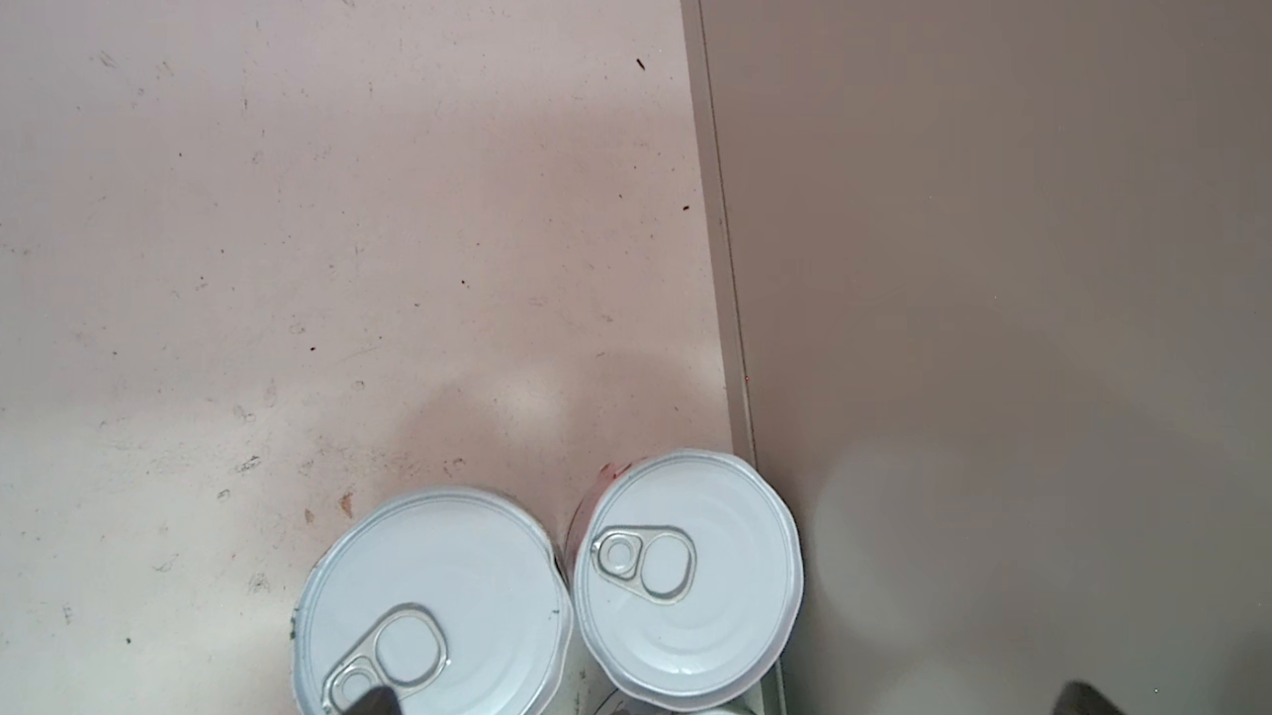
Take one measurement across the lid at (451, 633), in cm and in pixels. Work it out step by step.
Actual size ~ 7.4 cm
Edge pixels: (312, 571), (558, 681)
Size in the image = sqrt((558 - 312)**2 + (681 - 571)**2) = 269 px
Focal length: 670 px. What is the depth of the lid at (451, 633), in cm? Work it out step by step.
Distance = focal length * actual size / size in the image = 670 * 7.4 / 269 = 18.4 cm
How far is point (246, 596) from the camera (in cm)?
22.8
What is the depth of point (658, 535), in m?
0.211
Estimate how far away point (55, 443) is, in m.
0.222
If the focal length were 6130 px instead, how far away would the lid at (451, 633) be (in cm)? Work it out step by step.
Distance = focal length * actual size / size in the image = 6130 * 7.4 / 269 = 168.6 cm
